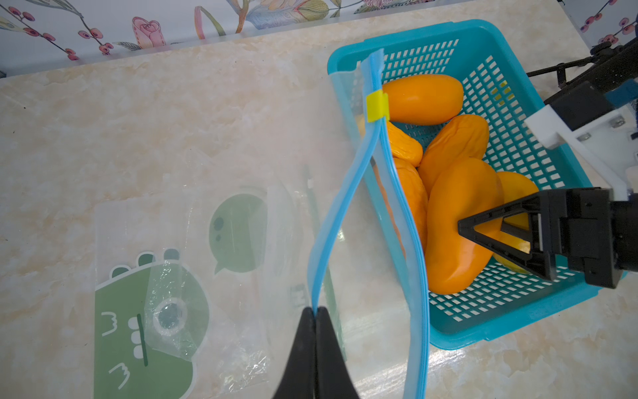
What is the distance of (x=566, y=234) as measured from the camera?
165mm

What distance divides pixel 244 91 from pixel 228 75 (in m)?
0.04

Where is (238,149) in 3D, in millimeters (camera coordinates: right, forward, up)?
(-125, 361, 68)

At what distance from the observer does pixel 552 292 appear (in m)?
0.23

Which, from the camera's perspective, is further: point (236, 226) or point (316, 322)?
point (236, 226)

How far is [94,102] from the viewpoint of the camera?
1.200 ft

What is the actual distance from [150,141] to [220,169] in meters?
0.12

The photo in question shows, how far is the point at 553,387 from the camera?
305 millimetres

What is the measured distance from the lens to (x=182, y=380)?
28.2 cm

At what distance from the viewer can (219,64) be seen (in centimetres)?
39.6

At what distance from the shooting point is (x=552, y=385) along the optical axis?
306 millimetres

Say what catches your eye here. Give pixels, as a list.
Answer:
- yellow slider [376, 106]
- clear zip-top bag [410, 241]

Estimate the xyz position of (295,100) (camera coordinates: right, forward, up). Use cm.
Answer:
(-3.6, 38.9, 15.2)

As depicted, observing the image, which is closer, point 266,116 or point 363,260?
point 363,260

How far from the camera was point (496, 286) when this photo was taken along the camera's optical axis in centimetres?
26.2

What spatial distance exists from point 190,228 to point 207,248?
3.7cm

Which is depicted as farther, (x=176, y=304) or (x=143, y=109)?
(x=143, y=109)

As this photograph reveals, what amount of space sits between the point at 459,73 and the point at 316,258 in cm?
41.2
